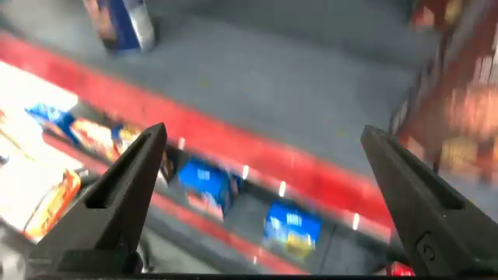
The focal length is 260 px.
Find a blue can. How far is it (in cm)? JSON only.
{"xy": [120, 22], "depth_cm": 26.1}
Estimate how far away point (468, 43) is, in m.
0.133
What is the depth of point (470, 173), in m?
0.189
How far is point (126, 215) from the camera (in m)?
0.081
